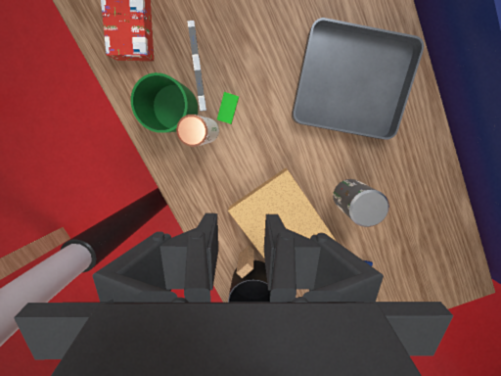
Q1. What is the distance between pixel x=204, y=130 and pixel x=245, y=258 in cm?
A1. Approximately 29.6 centimetres

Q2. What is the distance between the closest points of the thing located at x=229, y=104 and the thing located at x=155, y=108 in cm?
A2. Approximately 4.4 centimetres

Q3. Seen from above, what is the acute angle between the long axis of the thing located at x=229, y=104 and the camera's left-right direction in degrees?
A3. Approximately 73°

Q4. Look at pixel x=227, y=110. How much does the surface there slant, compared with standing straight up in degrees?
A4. Approximately 90°

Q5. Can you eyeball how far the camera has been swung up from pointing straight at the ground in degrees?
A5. Approximately 13°

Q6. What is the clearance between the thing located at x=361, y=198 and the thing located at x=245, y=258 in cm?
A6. Approximately 22.3 centimetres

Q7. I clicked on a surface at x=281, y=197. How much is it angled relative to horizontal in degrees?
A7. Approximately 0°

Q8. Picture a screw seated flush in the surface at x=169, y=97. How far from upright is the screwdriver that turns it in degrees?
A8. Approximately 0°

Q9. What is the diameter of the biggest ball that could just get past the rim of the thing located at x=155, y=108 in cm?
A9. Approximately 9.4 centimetres

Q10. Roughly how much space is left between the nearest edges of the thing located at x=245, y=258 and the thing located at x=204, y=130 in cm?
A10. Approximately 26.0 centimetres

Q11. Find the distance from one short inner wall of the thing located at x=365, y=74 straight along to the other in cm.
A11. Approximately 20.9 centimetres

